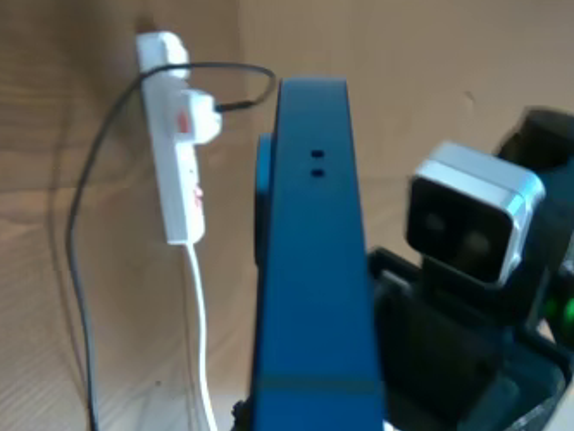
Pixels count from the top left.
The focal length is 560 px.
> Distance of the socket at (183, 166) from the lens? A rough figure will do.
roughly 56 centimetres
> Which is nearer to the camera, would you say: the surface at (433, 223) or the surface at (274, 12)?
the surface at (433, 223)
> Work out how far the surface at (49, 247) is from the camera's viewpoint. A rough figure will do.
roughly 37 centimetres
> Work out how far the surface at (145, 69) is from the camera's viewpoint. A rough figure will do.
roughly 53 centimetres
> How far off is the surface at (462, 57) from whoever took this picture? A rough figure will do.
roughly 87 centimetres
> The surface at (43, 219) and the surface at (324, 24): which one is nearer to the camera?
the surface at (43, 219)
